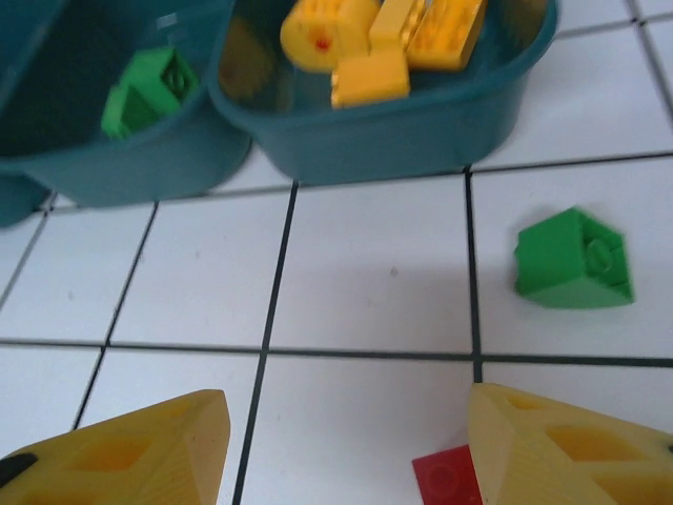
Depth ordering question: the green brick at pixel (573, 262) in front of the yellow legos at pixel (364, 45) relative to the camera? Yes.
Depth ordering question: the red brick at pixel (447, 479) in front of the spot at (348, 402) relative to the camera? Yes.
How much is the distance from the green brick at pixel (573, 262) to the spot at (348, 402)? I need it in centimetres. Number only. 10.7
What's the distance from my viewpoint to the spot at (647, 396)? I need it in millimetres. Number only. 153
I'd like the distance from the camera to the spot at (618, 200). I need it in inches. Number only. 7.5
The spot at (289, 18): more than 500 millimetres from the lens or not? No.
